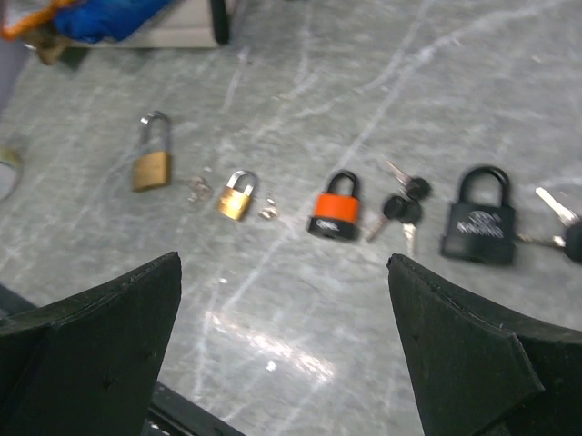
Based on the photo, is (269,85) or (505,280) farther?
(269,85)

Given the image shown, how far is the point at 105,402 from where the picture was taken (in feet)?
0.300

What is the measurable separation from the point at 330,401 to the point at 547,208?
0.258 metres

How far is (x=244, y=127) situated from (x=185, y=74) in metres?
0.144

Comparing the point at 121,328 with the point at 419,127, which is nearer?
the point at 121,328

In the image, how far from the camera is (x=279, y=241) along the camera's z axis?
1.278 ft

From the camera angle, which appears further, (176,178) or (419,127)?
(176,178)

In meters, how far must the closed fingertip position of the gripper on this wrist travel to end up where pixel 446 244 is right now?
0.204

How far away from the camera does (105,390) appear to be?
9.1 cm

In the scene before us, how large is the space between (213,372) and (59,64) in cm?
60.7

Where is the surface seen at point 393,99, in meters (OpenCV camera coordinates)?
(0.101, -0.124, 0.378)

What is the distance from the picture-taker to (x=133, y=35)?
0.508 meters

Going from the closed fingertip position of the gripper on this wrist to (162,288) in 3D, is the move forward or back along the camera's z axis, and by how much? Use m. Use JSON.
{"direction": "back", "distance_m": 0.022}

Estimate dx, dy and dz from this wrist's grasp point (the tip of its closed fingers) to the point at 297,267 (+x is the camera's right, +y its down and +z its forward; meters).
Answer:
(0.005, 0.035, 0.225)

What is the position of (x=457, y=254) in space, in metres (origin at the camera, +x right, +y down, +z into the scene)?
(0.134, 0.032, 0.299)

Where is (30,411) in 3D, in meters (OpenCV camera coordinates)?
(-0.051, 0.038, 0.068)

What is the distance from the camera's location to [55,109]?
23.84 inches

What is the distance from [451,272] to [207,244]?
0.874 feet

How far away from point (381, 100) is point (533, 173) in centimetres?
16.2

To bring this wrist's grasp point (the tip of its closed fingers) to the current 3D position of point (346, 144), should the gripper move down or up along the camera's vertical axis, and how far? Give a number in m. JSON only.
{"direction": "up", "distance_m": 0.095}

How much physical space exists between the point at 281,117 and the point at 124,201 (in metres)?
0.250

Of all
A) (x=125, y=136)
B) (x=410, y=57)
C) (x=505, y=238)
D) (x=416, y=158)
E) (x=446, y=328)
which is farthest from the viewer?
(x=125, y=136)

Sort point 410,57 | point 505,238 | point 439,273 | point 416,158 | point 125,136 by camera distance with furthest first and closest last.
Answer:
point 125,136
point 410,57
point 416,158
point 439,273
point 505,238

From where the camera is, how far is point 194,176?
0.456 metres

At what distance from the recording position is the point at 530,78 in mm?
332

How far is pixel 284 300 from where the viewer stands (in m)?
0.372

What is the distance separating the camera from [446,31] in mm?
374
